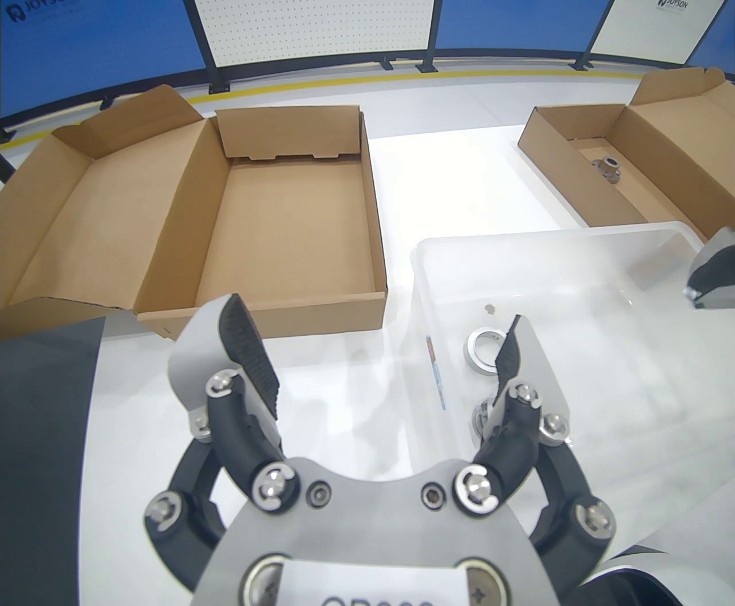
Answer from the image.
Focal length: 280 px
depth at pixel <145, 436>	9 in.
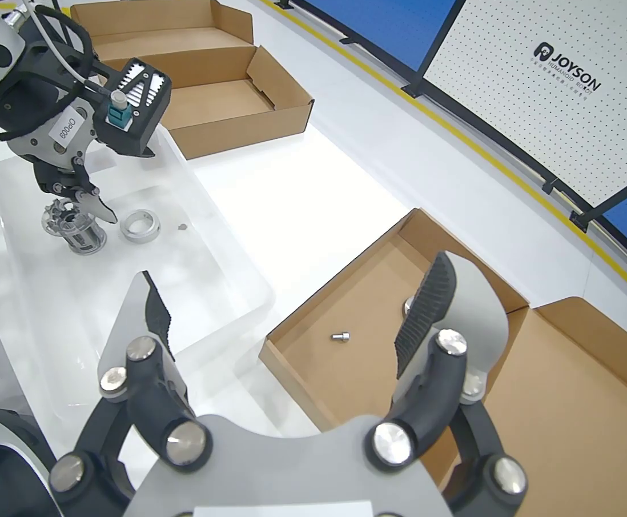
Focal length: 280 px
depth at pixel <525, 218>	53 in.
